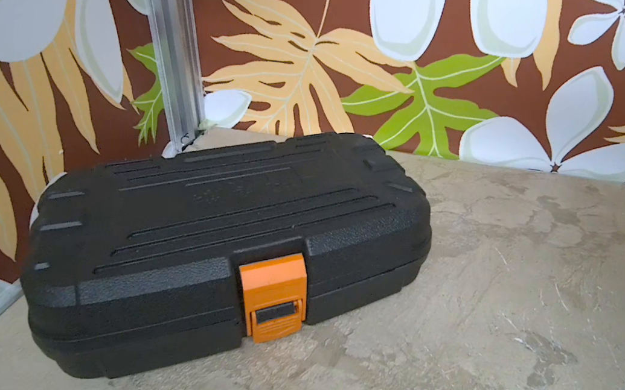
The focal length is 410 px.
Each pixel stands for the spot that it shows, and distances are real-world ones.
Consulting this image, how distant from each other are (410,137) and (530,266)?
237mm

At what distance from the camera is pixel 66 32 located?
37.8 centimetres

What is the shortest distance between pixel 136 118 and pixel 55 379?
0.31 m

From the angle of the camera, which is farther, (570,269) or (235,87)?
(235,87)

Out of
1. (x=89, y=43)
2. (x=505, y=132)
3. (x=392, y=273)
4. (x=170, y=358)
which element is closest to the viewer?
(x=170, y=358)

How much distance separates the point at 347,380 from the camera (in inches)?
9.19

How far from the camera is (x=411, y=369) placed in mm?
239

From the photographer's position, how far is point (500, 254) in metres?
0.33

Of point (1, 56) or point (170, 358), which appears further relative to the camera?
point (1, 56)

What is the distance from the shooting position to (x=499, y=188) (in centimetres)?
41.3

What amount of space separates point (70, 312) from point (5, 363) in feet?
0.27

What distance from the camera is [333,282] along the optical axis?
0.25 meters

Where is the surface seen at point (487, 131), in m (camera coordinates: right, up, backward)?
(0.215, 0.072, -0.483)

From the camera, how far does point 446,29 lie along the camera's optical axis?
443 mm

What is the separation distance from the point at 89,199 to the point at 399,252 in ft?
0.65

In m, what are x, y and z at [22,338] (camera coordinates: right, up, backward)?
(-0.177, -0.083, -0.260)

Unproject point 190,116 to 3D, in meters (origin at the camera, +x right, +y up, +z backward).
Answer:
(-0.159, 0.096, -0.554)

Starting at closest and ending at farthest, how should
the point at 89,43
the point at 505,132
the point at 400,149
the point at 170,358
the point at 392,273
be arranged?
the point at 170,358
the point at 392,273
the point at 89,43
the point at 505,132
the point at 400,149

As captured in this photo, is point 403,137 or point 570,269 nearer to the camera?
point 570,269

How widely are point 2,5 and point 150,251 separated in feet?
0.77

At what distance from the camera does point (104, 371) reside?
0.23 m

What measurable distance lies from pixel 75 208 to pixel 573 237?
0.39m

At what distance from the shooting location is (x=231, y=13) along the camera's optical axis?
49.7 centimetres
